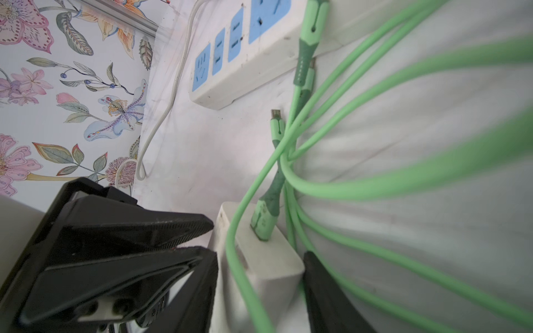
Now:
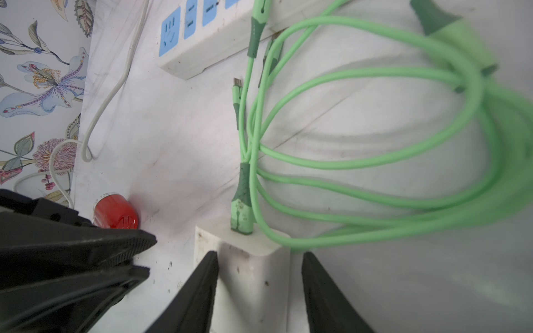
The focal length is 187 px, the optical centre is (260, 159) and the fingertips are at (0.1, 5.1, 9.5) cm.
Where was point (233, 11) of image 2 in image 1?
[256, 46]
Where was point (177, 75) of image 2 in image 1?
[209, 107]
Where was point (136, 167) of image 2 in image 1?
[176, 189]
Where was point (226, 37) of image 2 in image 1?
[250, 72]
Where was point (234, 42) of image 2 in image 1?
[260, 75]
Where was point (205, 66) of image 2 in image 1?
[233, 98]
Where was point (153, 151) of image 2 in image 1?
[189, 177]
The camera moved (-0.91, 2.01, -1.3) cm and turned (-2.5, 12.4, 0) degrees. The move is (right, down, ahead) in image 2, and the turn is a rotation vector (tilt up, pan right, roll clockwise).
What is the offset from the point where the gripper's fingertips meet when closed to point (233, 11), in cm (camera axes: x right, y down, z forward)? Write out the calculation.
In image 1: (256, 46)
Lens distortion: small, but non-square pixels can throw off triangulation
Depth ≈ 12.1 cm
Right of the camera ≈ -1.7 cm
Down from the camera ≈ -9.0 cm
Offset = (right, down, depth) - fingertips = (-1.7, -9.0, 12.1) - (0.1, 5.1, 9.5) = (-1.8, -14.1, 2.6) cm
Is that point where the fingertips would close? no
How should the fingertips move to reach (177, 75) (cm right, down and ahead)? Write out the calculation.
In image 1: (209, 107)
Lens distortion: small, but non-square pixels can throw off triangulation
Depth ≈ 18.4 cm
Right of the camera ≈ -8.2 cm
Down from the camera ≈ -7.7 cm
Offset = (right, down, depth) - fingertips = (-8.2, -7.7, 18.4) - (0.1, 5.1, 9.5) = (-8.3, -12.8, 8.9) cm
Is that point where the fingertips would close? no
